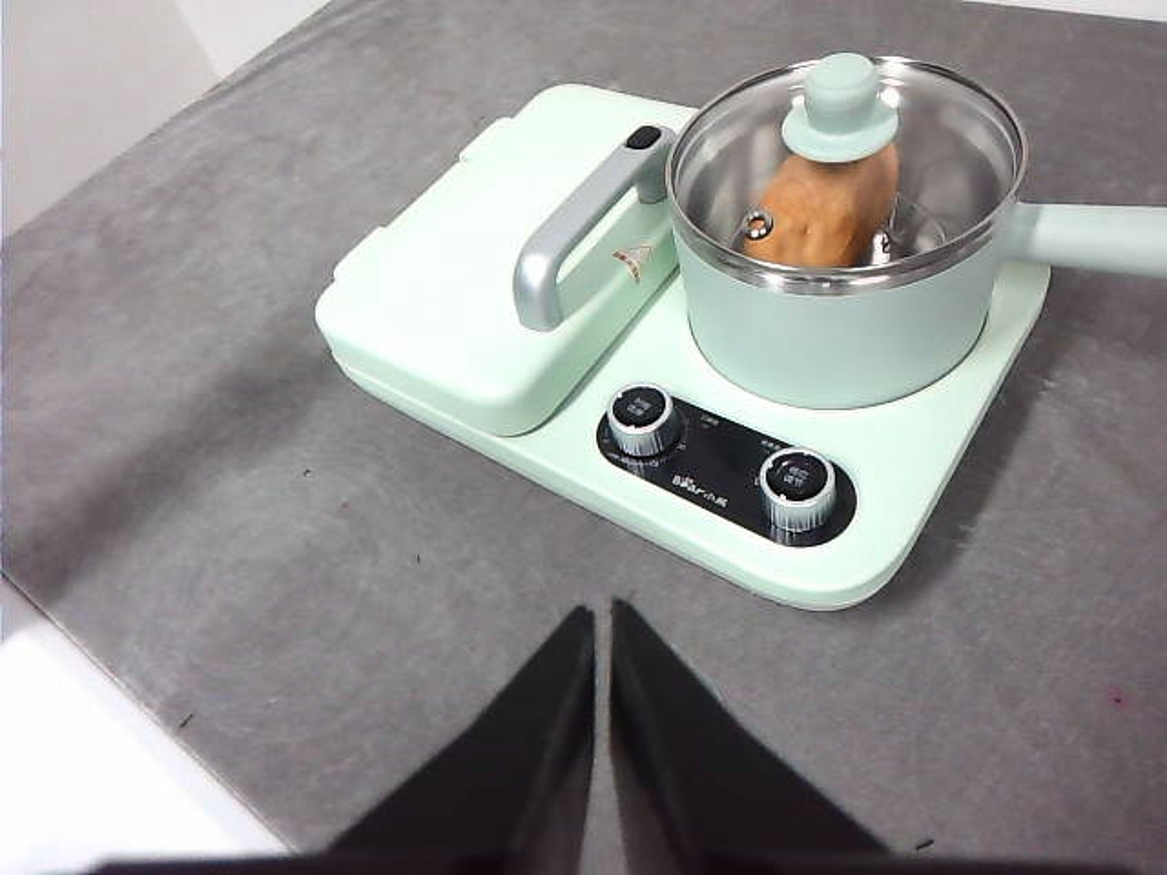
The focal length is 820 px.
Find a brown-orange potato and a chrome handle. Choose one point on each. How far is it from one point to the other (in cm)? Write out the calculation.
Brown-orange potato: at (823, 203), depth: about 37.4 cm
Chrome handle: at (575, 230), depth: about 41.6 cm
Gap across the image: about 11.4 cm
Depth gap = 41.6 - 37.4 = 4.2 cm
Straight-line distance = sqrt(gap across the image^2 + depth gap^2) = sqrt(11.4^2 + 4.2^2) = 12.1 cm
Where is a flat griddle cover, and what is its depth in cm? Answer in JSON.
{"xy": [482, 272], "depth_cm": 46.2}
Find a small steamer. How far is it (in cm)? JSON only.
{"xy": [832, 310], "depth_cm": 34.9}
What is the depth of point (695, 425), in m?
0.41
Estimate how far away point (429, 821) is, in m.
0.07
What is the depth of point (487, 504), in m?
0.48
